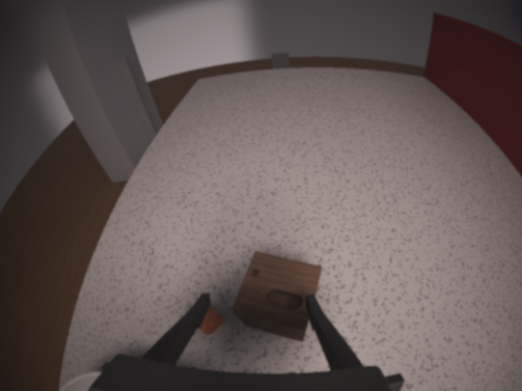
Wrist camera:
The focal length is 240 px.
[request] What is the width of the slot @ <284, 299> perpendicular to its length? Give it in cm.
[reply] 1.5 cm.
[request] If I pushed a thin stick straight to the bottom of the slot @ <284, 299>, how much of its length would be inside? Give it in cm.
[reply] 1.2 cm.
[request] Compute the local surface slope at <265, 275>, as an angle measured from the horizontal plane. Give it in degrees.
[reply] 0 degrees.
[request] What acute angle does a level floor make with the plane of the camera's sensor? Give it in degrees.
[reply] 44 degrees.
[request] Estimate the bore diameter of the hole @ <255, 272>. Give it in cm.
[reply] 0.7 cm.
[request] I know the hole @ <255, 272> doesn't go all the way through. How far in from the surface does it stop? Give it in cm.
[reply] 0.7 cm.
